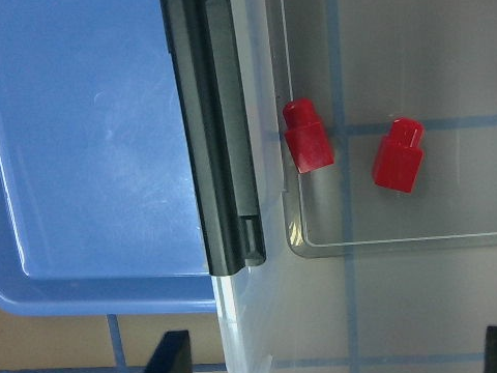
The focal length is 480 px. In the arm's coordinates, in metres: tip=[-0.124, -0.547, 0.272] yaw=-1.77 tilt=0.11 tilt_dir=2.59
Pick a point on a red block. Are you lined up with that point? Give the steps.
Red block: at (400, 155)
Going straight down, the gripper lands at: (324, 164)
Gap right in the image ≈ 0.060 m
Gap up in the image ≈ 0.015 m
Image right, in the arm's axes = (cos(yaw), sin(yaw)) = (cos(-1.77), sin(-1.77)) = (-0.198, -0.980)
Image up, in the arm's axes = (-sin(yaw), cos(yaw)) = (0.980, -0.198)
Move = gap right × image right + gap up × image up = 0.060 × (-0.198, -0.980) + 0.015 × (0.980, -0.198) = (0.003, -0.062) m
Target = tip + move = (-0.124, -0.547) + (0.003, -0.062) = (-0.121, -0.609) m
Length of the move = √(0.003² + (-0.062)²) = 0.062 m
Lined up (within 0.02 m)? 0.062 ≥ 0.02, so no
